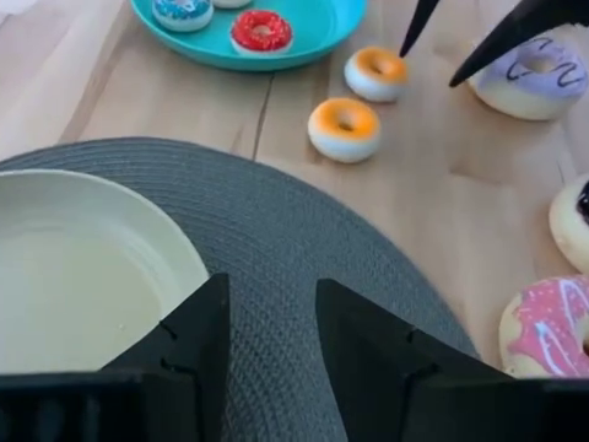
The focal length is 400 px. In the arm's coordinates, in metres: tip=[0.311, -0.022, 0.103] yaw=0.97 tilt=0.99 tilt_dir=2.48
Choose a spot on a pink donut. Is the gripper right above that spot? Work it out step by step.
Pink donut: pixel (569, 330)
Spot straight below the gripper: (245, 392)
Gap right in the image ≈ 0.156 m
Gap up in the image ≈ 0.023 m
Image right, in the arm's axes = (cos(yaw), sin(yaw)) = (cos(0.97), sin(0.97)) = (0.565, 0.825)
Image up, in the arm's axes = (-sin(yaw), cos(yaw)) = (-0.825, 0.565)
Move = gap right × image right + gap up × image up = 0.156 × (0.565, 0.825) + 0.023 × (-0.825, 0.565) = (0.069, 0.142) m
Goal = tip + move = (0.311, -0.022) + (0.069, 0.142) = (0.380, 0.120) m
Distance to move = √(0.069² + 0.142²) = 0.158 m
Lined up (within 0.02 m)? 0.158 ≥ 0.02, so no
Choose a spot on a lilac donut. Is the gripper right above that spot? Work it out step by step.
Lilac donut: pixel (533, 76)
Spot straight below the gripper: (245, 392)
Gap right in the image ≈ 0.212 m
Gap up in the image ≈ 0.214 m
Image right, in the arm's axes = (cos(yaw), sin(yaw)) = (cos(0.97), sin(0.97)) = (0.565, 0.825)
Image up, in the arm's axes = (-sin(yaw), cos(yaw)) = (-0.825, 0.565)
Move = gap right × image right + gap up × image up = 0.212 × (0.565, 0.825) + 0.214 × (-0.825, 0.565) = (-0.057, 0.296) m
Goal = tip + move = (0.311, -0.022) + (-0.057, 0.296) = (0.254, 0.274) m
Distance to move = √((-0.057)² + 0.296²) = 0.301 m
Lined up (within 0.02 m)? 0.301 ≥ 0.02, so no
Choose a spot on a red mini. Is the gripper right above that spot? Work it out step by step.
Red mini: pixel (263, 31)
Spot straight below the gripper: (245, 392)
Gap right in the image ≈ 0.012 m
Gap up in the image ≈ 0.268 m
Image right, in the arm's axes = (cos(yaw), sin(yaw)) = (cos(0.97), sin(0.97)) = (0.565, 0.825)
Image up, in the arm's axes = (-sin(yaw), cos(yaw)) = (-0.825, 0.565)
Move = gap right × image right + gap up × image up = 0.012 × (0.565, 0.825) + 0.268 × (-0.825, 0.565) = (-0.214, 0.161) m
Goal = tip + move = (0.311, -0.022) + (-0.214, 0.161) = (0.097, 0.139) m
Distance to move = √((-0.214)² + 0.161²) = 0.268 m
Lined up (within 0.02 m)? 0.268 ≥ 0.02, so no
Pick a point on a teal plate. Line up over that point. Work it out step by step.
Teal plate: pixel (338, 26)
Spot straight below the gripper: (245, 392)
Gap right in the image ≈ 0.081 m
Gap up in the image ≈ 0.303 m
Image right, in the arm's axes = (cos(yaw), sin(yaw)) = (cos(0.97), sin(0.97)) = (0.565, 0.825)
Image up, in the arm's axes = (-sin(yaw), cos(yaw)) = (-0.825, 0.565)
Move = gap right × image right + gap up × image up = 0.081 × (0.565, 0.825) + 0.303 × (-0.825, 0.565) = (-0.204, 0.238) m
Goal = tip + move = (0.311, -0.022) + (-0.204, 0.238) = (0.107, 0.216) m
Distance to move = √((-0.204)² + 0.238²) = 0.313 m
Lined up already (within 0.02 m)? 0.313 ≥ 0.02, so no
